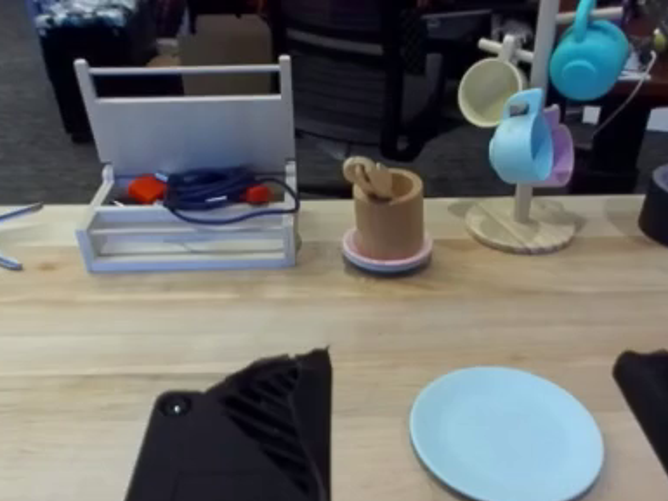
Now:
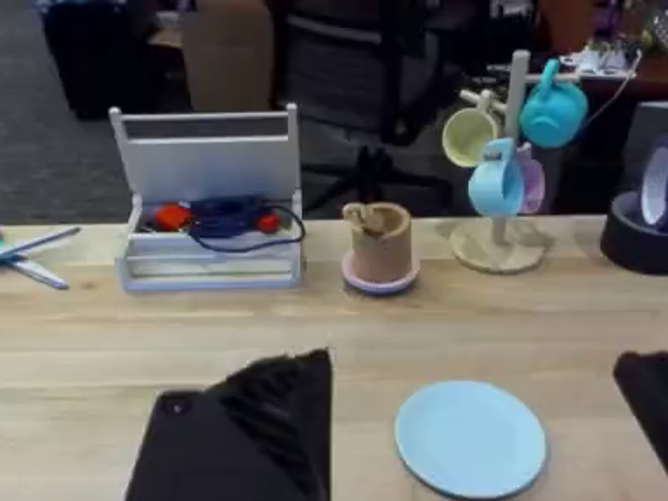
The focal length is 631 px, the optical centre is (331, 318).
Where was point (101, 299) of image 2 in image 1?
[61, 280]
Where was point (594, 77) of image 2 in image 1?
hidden
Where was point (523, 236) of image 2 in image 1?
[549, 215]
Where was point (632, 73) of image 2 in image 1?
[646, 76]
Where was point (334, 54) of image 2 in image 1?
[333, 67]
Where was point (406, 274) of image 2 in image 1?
[418, 251]
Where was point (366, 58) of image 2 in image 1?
[368, 69]
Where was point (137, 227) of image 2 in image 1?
[106, 201]
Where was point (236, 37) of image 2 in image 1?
[235, 59]
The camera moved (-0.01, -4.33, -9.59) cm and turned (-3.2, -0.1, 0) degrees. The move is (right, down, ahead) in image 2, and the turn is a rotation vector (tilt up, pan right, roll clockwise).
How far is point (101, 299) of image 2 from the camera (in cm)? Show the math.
Match in image 1: (61, 280)
Lens distortion: small
With the camera's turn undone = (61, 280) rotated by (3.2, 0.1, 0) degrees = (61, 245)
Shift in y = 245 - 299 = -54 px
Pixels from centre = 245 - 318 = -73 px
Depth = (focal length × move down - pixels from centre × move ahead) / shift = (631 × (-4.33) - (-73) × (-9.59)) / (-54) = (-2732.23 - 700.07) / (-54) = -3432.3 / (-54) = 63.6 cm
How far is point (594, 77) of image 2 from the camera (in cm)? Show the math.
Match in image 1: hidden, so can't triangulate
Depth by eye ≈ 138.8 cm
